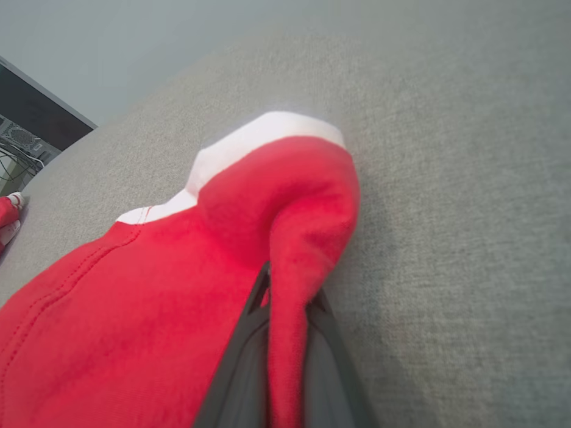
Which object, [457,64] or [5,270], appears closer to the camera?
[457,64]

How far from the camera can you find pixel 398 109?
0.438 feet

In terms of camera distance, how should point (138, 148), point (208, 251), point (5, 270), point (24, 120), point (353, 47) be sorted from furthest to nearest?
point (24, 120)
point (5, 270)
point (138, 148)
point (353, 47)
point (208, 251)

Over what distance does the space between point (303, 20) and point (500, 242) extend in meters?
0.208

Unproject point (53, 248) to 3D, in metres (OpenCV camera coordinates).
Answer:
(-0.208, 0.031, 0.263)

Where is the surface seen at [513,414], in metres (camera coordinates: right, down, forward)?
(0.056, 0.050, 0.069)

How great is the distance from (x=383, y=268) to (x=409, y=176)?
0.123 ft

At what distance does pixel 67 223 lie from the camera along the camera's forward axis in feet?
0.896

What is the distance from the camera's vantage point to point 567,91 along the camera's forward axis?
10.1cm

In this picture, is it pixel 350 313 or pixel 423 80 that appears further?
pixel 423 80

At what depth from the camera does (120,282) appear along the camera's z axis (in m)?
0.136

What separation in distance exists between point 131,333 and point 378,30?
0.633 ft

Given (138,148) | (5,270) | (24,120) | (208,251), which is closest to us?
(208,251)

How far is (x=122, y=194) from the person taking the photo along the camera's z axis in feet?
0.784

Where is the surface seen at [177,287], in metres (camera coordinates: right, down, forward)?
(-0.045, 0.030, 0.122)

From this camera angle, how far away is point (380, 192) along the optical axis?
117 mm

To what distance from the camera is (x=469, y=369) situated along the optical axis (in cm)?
7.7

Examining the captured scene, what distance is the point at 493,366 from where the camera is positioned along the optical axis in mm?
75

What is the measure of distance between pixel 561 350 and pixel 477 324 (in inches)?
0.74

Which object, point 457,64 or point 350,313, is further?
point 457,64

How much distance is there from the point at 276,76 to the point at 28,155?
1.379 metres

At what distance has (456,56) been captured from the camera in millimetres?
132

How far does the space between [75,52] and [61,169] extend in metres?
0.412
